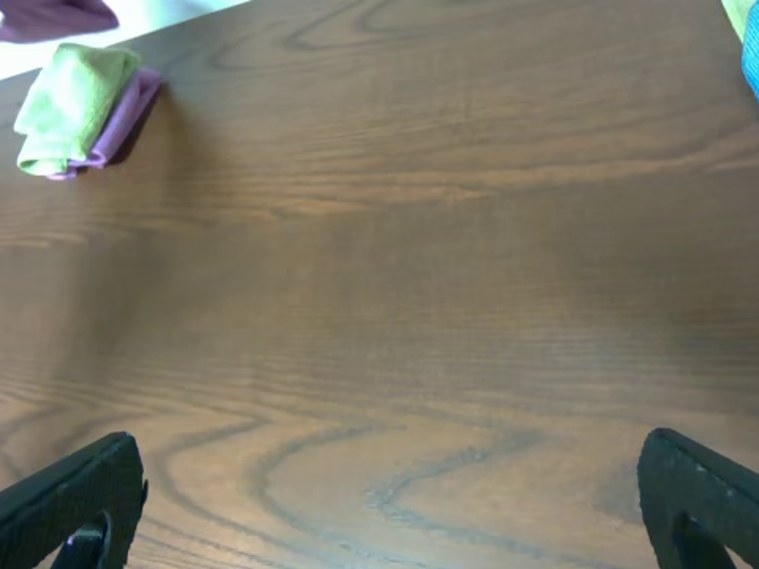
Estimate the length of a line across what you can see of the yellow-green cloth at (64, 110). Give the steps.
True span ≈ 17.0 cm
Edge pixels: (29, 172), (100, 49)
Span in the image = √((100 − 29)² + (172 − 49)²) = 142 px
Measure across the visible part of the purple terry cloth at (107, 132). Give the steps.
True span ≈ 16.9 cm
Edge pixels: (71, 177), (158, 73)
Span in the image = √((158 − 71)² + (177 − 73)²) = 136 px
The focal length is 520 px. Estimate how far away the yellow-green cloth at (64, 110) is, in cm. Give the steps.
Depth = focal length × true span / span in the image = 520 × 17.0 / 142 = 62.3 cm
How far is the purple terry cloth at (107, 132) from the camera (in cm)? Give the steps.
Depth = focal length × true span / span in the image = 520 × 16.9 / 136 = 64.6 cm
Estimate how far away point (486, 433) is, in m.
0.319
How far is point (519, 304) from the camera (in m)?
0.348
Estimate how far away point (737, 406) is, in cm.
27.7
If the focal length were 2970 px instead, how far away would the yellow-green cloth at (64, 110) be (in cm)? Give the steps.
Depth = focal length × true span / span in the image = 2970 × 17.0 / 142 = 355.6 cm
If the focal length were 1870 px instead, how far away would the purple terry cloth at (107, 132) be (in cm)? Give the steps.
Depth = focal length × true span / span in the image = 1870 × 16.9 / 136 = 232.4 cm
